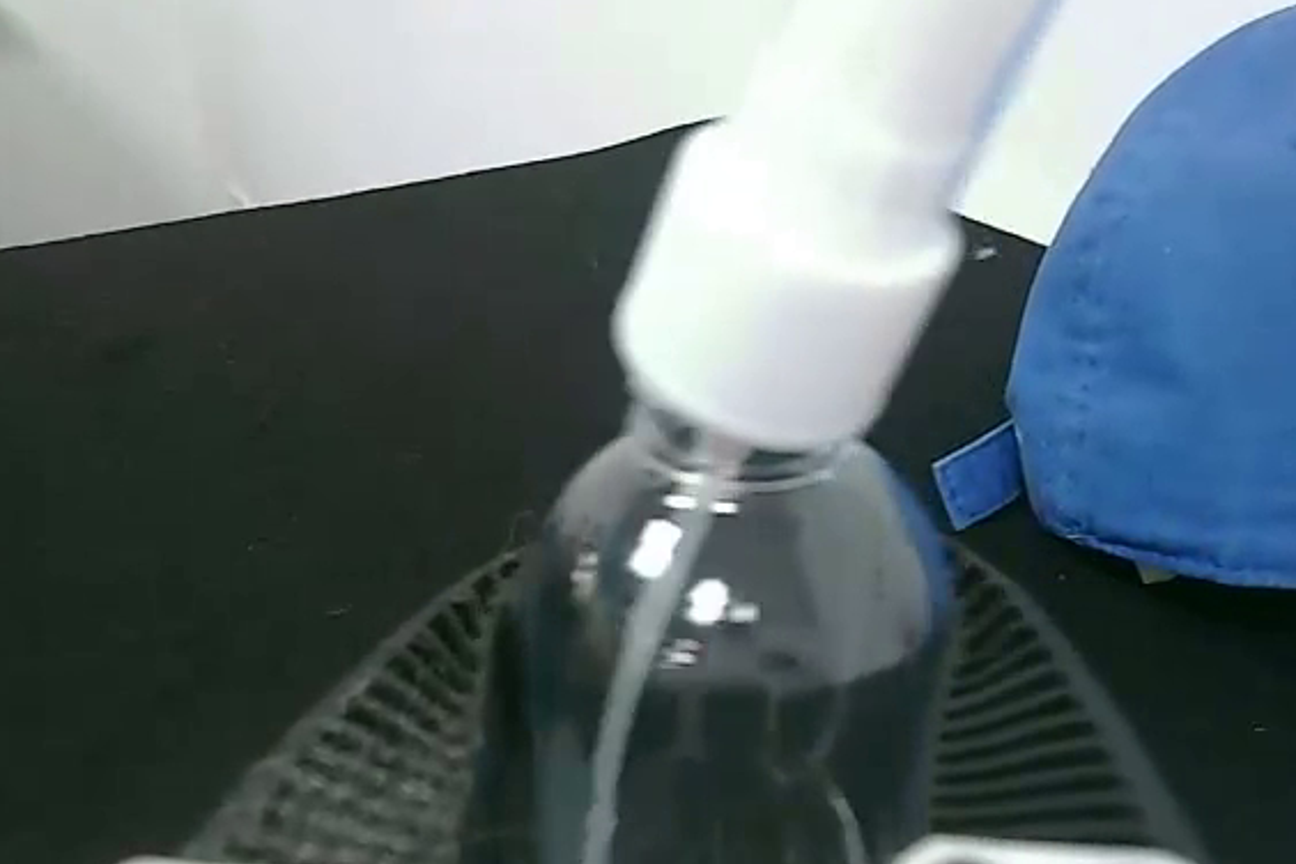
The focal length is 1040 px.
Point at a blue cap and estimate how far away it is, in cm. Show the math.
Position in the image: (1258, 355)
Endpoints: (1188, 63), (1188, 577)
Apparent size = 577 - 63 = 514 px
True size ~ 11.2 cm
Depth = focal length * true size / apparent size = 1040 * 11.2 / 514 = 22.7 cm
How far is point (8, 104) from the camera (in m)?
1.309
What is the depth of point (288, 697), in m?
0.182
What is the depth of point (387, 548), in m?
0.216
